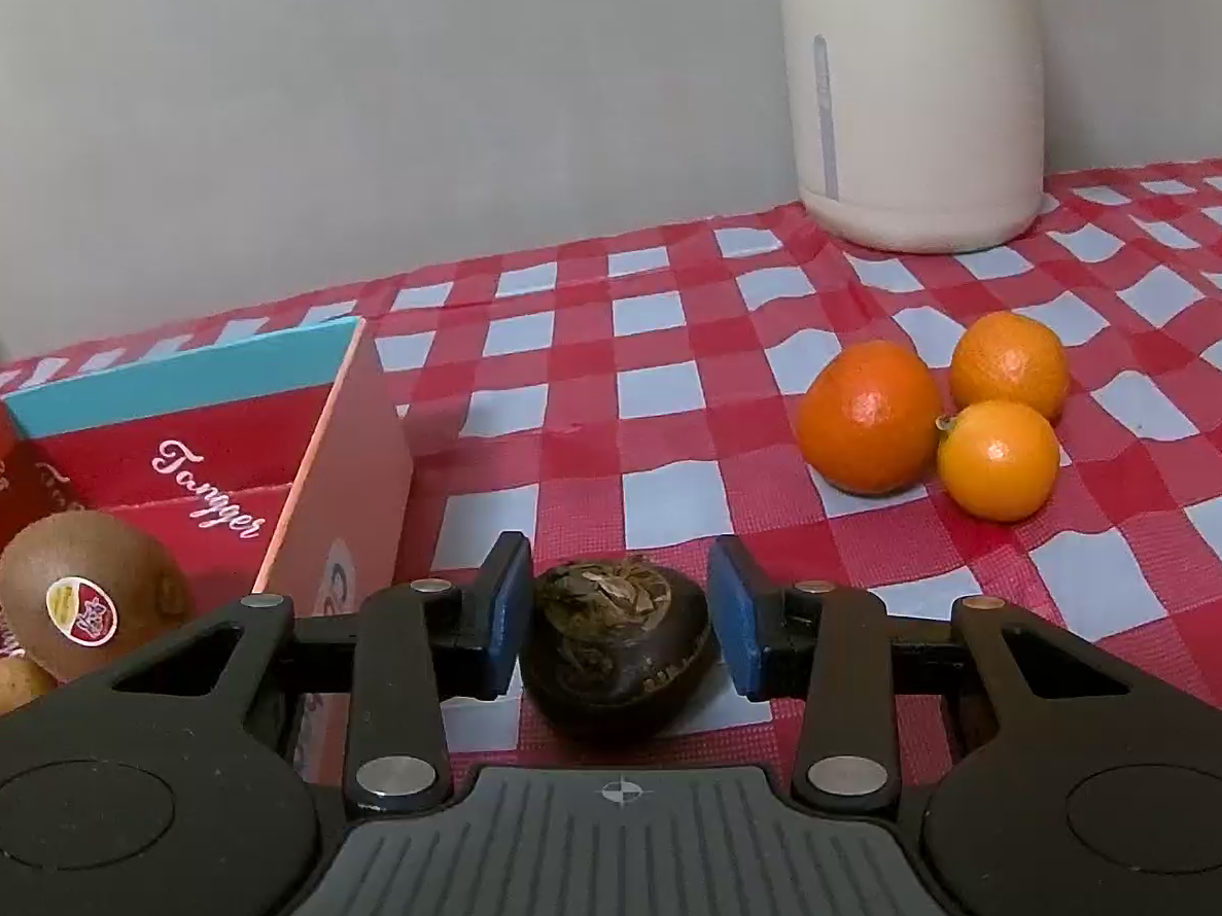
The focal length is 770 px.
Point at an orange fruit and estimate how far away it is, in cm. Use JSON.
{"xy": [866, 426], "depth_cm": 19.3}
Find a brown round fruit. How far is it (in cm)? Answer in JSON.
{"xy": [7, 681], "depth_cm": 14.7}
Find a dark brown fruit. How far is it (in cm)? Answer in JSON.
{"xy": [620, 644], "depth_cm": 13.2}
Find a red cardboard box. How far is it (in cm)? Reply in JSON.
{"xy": [259, 454], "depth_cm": 24.7}
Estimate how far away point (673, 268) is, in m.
0.367
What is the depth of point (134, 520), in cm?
24.5
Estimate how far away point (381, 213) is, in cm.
45.9
